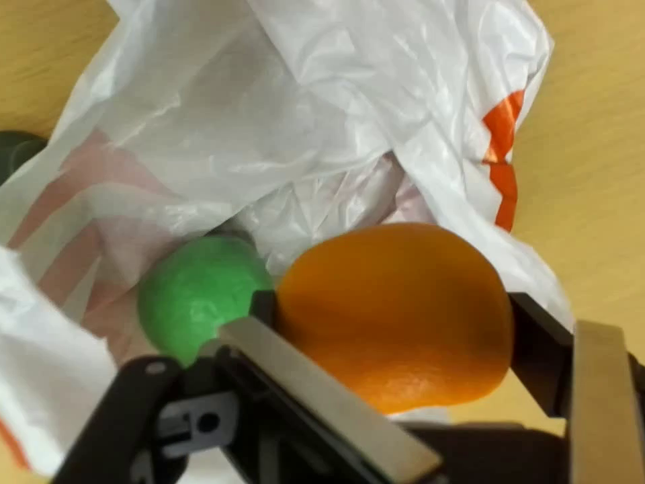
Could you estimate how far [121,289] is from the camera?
259 millimetres

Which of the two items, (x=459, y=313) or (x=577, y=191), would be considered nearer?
(x=459, y=313)

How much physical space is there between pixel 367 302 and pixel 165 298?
14.2 cm

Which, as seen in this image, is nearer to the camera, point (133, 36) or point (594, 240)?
point (133, 36)

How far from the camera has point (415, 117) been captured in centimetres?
22.6

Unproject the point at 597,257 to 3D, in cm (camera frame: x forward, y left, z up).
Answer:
(38.7, -20.9, -1.2)

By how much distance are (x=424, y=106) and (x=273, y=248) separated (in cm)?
11.9

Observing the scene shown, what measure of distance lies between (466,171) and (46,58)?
22.4 centimetres

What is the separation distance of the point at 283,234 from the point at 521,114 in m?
0.142

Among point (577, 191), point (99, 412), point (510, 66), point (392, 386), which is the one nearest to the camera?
point (99, 412)

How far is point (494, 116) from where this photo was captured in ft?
0.823

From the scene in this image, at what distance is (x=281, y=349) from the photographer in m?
0.110

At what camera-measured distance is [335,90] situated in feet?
0.753

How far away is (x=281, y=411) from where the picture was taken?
90 millimetres

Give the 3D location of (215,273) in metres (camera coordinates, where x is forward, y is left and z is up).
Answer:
(0.240, 0.053, -0.016)

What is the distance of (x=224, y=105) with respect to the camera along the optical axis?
0.781 feet

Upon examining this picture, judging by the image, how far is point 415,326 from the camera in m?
0.130

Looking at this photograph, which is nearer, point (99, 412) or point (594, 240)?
point (99, 412)

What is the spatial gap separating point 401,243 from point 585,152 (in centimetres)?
25.2

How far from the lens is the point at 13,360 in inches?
6.44

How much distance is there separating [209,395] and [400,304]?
0.054 metres

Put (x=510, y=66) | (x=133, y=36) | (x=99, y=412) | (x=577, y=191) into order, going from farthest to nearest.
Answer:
1. (x=577, y=191)
2. (x=510, y=66)
3. (x=133, y=36)
4. (x=99, y=412)

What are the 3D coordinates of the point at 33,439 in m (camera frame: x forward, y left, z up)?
(0.166, 0.100, -0.069)
